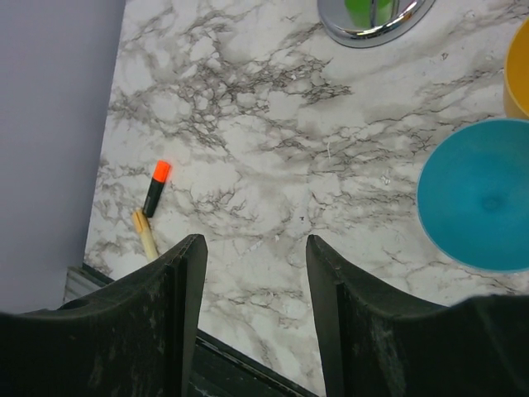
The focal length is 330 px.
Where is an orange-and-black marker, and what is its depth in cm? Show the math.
Pixel: (162, 169)
Endpoints: (145, 216), (165, 162)
Size in pixels = sqrt((165 - 145)^2 + (216 - 162)^2) = 58 px
True size ≈ 10.7 cm
Distance from the camera = focal length * true size / size in pixels = 330 * 10.7 / 58 = 60.9 cm
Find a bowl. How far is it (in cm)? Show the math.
Pixel: (517, 61)
Endpoints: (516, 33), (516, 117)
Size in pixels = 117 - 33 = 84 px
True size ≈ 4.4 cm
Distance from the camera = focal length * true size / size in pixels = 330 * 4.4 / 84 = 17.3 cm
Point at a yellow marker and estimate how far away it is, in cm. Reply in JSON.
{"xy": [138, 218], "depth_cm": 59.6}
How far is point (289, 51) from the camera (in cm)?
45.5
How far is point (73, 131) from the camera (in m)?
0.696
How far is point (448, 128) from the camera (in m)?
0.339
